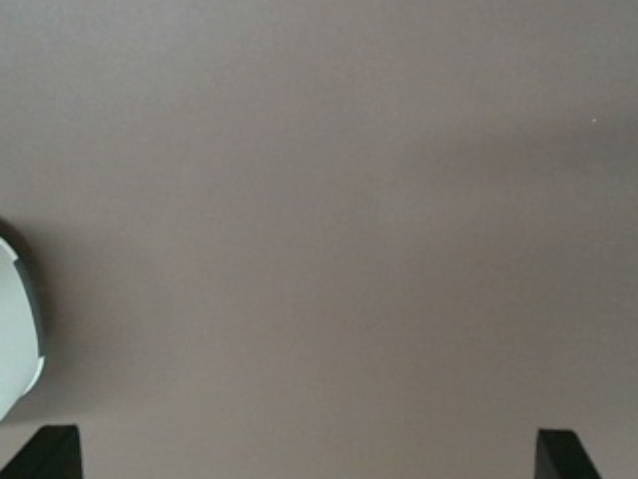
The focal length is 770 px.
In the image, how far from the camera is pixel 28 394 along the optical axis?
55.9 cm

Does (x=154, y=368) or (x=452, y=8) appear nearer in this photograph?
(x=452, y=8)

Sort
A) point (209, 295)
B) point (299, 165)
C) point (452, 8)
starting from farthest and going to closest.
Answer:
point (209, 295) > point (299, 165) > point (452, 8)

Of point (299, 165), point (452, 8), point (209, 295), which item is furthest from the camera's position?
point (209, 295)

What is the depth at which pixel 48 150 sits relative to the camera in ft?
1.632

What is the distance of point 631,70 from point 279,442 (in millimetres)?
346

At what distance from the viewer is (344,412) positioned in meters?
0.550

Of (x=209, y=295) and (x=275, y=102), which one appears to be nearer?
(x=275, y=102)

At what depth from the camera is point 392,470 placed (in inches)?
22.19

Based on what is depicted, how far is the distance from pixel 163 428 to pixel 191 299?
0.103m

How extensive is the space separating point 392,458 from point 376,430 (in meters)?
0.026

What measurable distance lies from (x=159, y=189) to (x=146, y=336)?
10.6 cm

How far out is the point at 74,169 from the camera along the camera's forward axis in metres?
0.501

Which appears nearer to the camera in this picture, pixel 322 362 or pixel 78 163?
pixel 78 163

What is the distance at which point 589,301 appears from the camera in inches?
20.13

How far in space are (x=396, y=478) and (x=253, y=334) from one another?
15.0 cm

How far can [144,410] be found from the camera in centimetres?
55.8

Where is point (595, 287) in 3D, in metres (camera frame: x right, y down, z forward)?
(0.184, 0.032, 0.508)

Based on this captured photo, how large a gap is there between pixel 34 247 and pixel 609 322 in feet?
1.272

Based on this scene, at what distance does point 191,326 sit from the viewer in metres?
0.534

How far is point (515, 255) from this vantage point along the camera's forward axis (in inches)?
19.83

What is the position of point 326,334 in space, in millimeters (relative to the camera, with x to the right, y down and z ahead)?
(6, 64, 530)

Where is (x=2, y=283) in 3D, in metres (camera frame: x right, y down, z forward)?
(-0.195, 0.026, 0.488)
